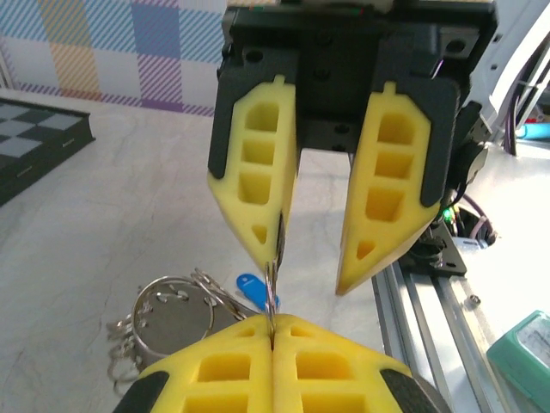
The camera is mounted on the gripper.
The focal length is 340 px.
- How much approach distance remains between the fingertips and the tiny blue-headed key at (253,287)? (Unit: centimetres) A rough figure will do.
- About 18 centimetres.
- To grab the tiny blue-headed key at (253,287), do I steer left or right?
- I'd say left.
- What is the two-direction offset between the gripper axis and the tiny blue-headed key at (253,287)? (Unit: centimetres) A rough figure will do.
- You'd move 2 centimetres left and 13 centimetres down.
